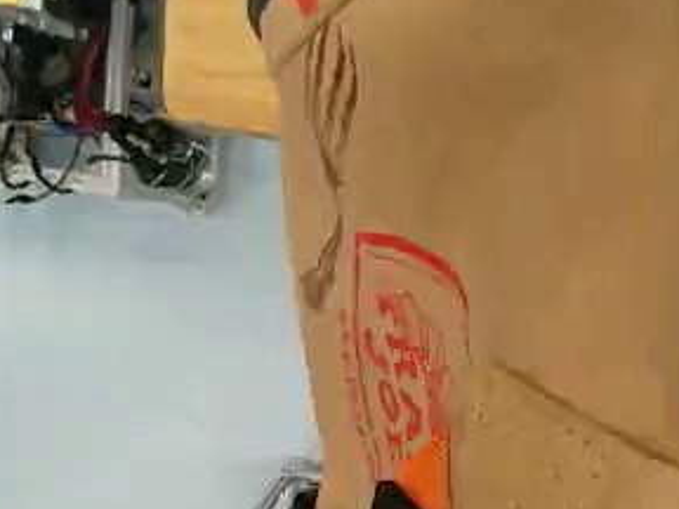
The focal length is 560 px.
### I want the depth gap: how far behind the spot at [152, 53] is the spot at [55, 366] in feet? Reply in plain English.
Along the optical axis, the spot at [55, 366] is offset behind the spot at [152, 53] by 1.2 feet.

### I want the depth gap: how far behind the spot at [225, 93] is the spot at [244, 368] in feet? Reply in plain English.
Along the optical axis, the spot at [244, 368] is offset behind the spot at [225, 93] by 2.5 feet.

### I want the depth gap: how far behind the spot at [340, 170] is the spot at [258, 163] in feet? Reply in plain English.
Along the optical axis, the spot at [258, 163] is offset behind the spot at [340, 170] by 3.5 feet.

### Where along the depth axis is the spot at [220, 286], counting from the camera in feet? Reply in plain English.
In this image, the depth of the spot at [220, 286] is roughly 4.2 feet.

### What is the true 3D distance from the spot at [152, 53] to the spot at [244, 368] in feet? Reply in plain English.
The spot at [244, 368] lies at a distance from the spot at [152, 53] of about 2.0 feet.

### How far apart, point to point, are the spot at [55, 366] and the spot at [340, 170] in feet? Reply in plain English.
The direct distance between the spot at [55, 366] and the spot at [340, 170] works out to 4.4 feet.

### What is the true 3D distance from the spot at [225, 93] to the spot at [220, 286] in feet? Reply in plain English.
A string stretched from the spot at [225, 93] to the spot at [220, 286] would measure 2.6 feet.

